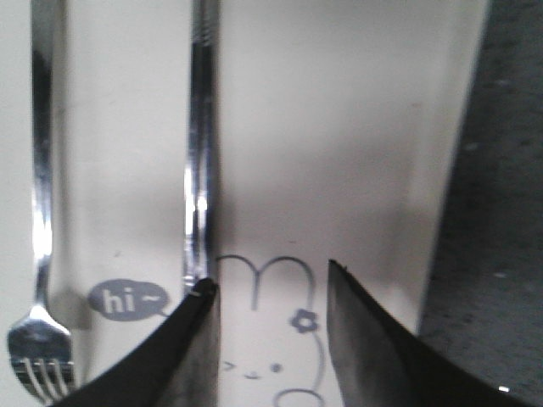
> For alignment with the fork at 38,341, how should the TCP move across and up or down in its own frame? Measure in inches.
Left 3.4 in and down 1.3 in.
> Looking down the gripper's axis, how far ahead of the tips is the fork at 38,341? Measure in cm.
2.6 cm.
